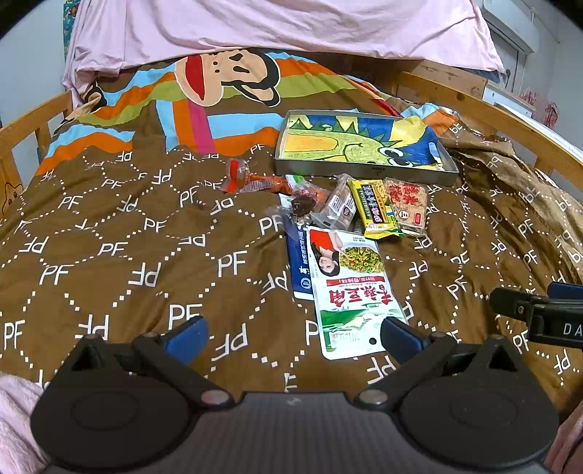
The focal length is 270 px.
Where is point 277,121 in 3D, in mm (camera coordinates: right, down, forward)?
(-41, -311, 587)

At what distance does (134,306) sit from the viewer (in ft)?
0.694

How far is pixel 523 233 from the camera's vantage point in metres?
0.325

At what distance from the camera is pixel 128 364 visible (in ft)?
0.254

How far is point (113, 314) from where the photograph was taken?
19.6 cm

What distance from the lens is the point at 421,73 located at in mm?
675

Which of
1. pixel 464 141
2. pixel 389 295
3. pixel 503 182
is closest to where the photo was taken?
pixel 389 295

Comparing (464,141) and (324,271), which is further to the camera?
(464,141)

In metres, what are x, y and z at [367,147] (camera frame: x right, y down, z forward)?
(0.157, -0.225, 0.537)

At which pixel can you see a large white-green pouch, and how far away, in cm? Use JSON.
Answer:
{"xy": [349, 291], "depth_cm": 27.0}

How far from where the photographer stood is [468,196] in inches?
17.40

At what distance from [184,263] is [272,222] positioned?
116 millimetres

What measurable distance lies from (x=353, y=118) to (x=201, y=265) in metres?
0.541

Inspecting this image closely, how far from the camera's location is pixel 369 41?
64.2 centimetres

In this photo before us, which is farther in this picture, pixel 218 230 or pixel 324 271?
pixel 218 230

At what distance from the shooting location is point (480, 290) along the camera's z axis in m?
0.260

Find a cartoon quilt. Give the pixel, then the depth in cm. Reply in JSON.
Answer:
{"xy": [109, 233], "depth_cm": 26.2}

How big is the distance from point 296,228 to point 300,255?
0.134ft

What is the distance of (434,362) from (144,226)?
0.333 m

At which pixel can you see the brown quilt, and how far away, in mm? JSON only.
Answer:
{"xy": [109, 255], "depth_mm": 234}
